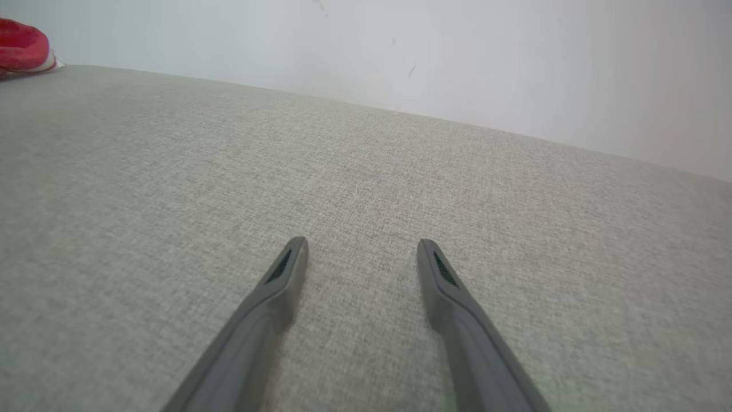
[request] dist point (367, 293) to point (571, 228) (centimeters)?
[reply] Just about 10.3 cm.
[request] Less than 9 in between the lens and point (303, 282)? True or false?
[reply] True.
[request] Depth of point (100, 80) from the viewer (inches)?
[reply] Around 10.2 in.
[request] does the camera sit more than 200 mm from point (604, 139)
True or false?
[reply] True.
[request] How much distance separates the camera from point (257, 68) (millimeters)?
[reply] 505 mm.
